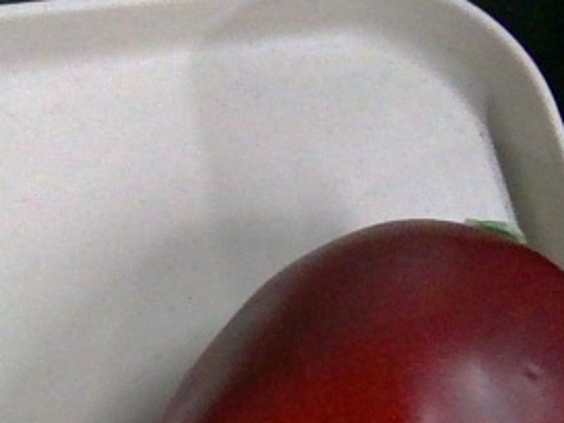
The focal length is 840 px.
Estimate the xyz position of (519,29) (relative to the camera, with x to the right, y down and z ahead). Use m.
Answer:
(0.048, -0.036, 0.177)

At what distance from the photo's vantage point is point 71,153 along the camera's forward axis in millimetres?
148

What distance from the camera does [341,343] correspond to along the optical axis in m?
0.084

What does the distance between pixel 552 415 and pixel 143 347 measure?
0.072 metres

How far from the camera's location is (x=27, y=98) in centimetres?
15.2

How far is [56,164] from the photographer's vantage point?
14.7 centimetres

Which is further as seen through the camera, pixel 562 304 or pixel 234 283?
pixel 234 283

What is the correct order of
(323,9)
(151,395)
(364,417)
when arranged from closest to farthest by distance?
(364,417) → (151,395) → (323,9)

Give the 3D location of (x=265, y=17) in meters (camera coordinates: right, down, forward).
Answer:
(-0.003, -0.035, 0.160)

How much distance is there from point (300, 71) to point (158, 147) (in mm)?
31

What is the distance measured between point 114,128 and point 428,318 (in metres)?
0.083

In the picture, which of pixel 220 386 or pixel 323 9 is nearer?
pixel 220 386

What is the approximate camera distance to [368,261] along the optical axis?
0.311 ft

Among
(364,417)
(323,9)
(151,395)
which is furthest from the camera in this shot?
(323,9)

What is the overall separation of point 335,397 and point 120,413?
6.0cm

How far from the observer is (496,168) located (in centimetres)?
15.8

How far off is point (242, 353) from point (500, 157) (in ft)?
0.274

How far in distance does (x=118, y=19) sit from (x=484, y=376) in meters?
0.099

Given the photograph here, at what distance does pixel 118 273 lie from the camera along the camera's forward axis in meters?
0.140

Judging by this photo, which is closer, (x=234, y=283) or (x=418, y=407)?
(x=418, y=407)

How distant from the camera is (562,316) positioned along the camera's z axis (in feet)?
0.310

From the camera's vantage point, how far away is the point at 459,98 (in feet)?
0.537

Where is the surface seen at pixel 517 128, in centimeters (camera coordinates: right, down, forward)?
(4.3, -1.5, 15.7)
